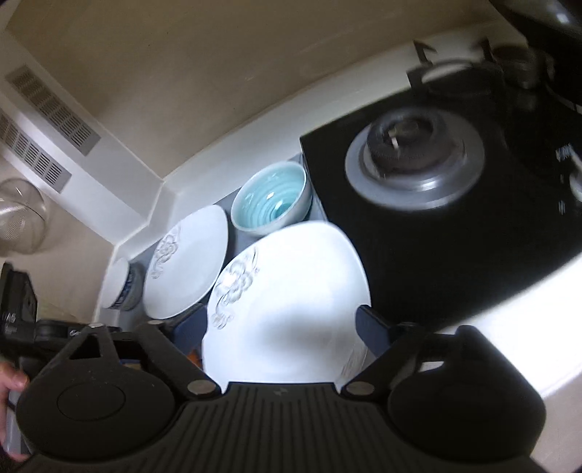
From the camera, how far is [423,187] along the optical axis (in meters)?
0.236

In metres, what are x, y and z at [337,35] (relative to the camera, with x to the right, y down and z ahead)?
(0.094, -0.398, 0.391)

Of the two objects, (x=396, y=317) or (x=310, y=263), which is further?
(x=310, y=263)

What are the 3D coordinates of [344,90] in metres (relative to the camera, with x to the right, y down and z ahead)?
(0.105, -0.290, 0.434)

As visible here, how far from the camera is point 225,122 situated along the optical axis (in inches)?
20.93

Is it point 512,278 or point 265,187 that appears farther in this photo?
point 265,187

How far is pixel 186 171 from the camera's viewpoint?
60.4 cm

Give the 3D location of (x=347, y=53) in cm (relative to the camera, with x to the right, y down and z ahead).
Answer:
(11.6, -37.6, 42.0)

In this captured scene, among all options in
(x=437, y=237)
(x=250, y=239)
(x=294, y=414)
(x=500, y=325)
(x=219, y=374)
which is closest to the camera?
(x=294, y=414)

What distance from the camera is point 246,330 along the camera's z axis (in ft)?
0.930

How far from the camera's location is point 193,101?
48.3cm

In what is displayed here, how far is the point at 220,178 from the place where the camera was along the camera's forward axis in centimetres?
53.3

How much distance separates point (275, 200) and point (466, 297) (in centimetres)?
26.8

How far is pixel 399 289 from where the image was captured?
0.214m

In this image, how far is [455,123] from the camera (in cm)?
23.9

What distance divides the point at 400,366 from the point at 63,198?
69.2 centimetres

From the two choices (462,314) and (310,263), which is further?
(310,263)

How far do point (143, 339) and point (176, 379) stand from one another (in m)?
0.022

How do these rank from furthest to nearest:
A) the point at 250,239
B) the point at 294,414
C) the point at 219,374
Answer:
the point at 250,239 > the point at 219,374 > the point at 294,414

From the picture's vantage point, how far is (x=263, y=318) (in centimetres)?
27.9

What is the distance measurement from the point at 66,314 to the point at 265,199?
0.499 meters

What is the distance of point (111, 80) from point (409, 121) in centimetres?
57.1

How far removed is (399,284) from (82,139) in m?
0.633
